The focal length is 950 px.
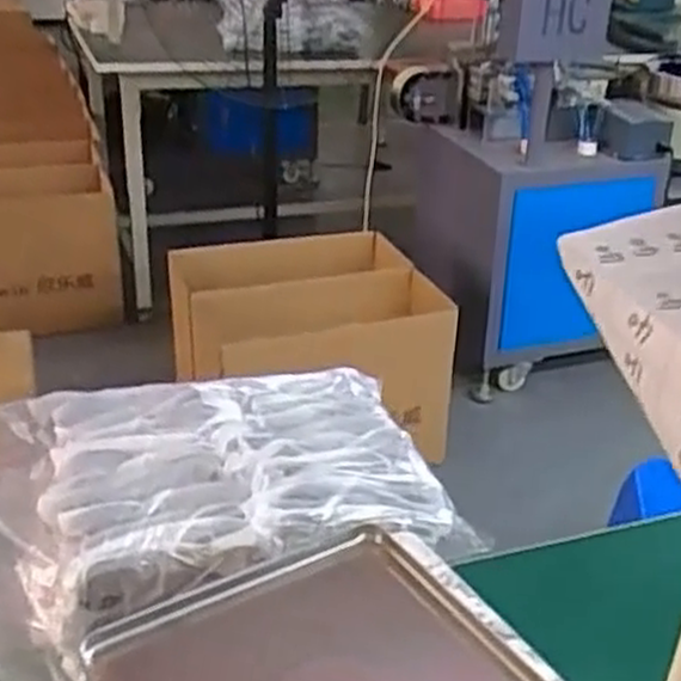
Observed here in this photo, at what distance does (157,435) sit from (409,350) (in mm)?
1538

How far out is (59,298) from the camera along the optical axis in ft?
9.167

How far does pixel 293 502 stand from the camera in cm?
62.8

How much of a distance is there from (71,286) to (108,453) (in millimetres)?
2213

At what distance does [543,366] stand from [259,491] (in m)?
2.003

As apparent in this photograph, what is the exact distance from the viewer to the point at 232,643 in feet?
1.753

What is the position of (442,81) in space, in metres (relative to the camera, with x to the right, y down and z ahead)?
(0.278, -0.704, 2.602)

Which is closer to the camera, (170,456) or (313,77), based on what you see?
(170,456)

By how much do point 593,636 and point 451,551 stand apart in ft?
1.338

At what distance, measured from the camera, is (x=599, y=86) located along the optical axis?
2.469 metres

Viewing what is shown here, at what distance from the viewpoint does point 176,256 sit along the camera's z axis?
228.5cm

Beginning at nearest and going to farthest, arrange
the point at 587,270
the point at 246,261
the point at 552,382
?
the point at 587,270, the point at 246,261, the point at 552,382

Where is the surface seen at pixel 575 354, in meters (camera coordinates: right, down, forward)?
(0.625, 0.036, 2.512)

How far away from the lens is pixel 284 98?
2.829 metres

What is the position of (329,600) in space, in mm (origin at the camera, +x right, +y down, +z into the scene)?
(-7, 155, 567)

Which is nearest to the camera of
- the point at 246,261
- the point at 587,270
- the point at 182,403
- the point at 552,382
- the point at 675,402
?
the point at 675,402

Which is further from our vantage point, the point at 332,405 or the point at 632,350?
the point at 332,405

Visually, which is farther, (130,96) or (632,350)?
(130,96)

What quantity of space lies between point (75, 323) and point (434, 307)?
1.217m

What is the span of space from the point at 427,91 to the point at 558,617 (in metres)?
1.831

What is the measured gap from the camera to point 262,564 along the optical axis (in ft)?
1.906

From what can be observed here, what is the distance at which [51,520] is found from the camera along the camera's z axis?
62.4cm

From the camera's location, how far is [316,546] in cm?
59.8
